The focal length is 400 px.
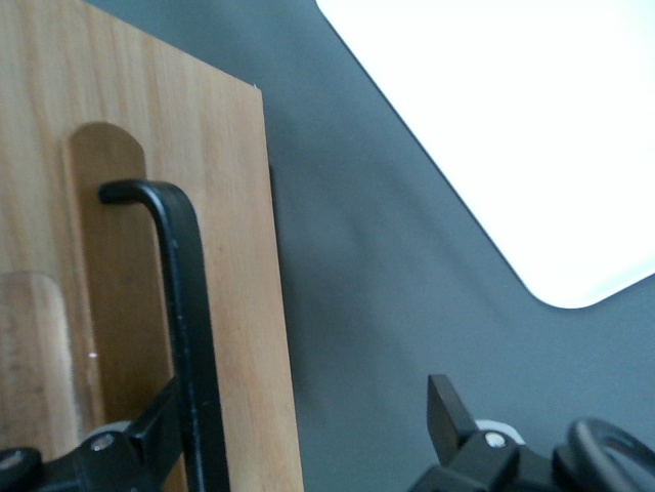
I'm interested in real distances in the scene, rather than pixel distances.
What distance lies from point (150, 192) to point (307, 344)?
33.2 centimetres

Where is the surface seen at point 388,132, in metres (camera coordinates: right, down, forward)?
(0.052, -0.106, 0.367)

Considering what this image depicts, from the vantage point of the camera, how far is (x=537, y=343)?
1.080 feet

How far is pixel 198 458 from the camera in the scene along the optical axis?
0.114 metres

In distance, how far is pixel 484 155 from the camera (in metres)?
0.333

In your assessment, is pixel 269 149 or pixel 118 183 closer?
pixel 118 183

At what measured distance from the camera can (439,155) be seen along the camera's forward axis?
347mm

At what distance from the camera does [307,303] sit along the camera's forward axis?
0.421m

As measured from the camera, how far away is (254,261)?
0.717 feet

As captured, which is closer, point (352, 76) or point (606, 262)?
point (606, 262)

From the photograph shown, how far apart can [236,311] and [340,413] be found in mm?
267

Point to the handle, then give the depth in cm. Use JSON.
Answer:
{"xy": [189, 338], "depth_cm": 11.6}

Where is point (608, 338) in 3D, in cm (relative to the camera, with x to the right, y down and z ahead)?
(21.7, 7.3, 30.7)

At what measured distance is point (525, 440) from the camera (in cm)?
34.0

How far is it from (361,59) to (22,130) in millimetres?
313

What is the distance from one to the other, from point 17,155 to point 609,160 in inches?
13.99

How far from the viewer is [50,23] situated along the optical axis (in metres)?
0.128
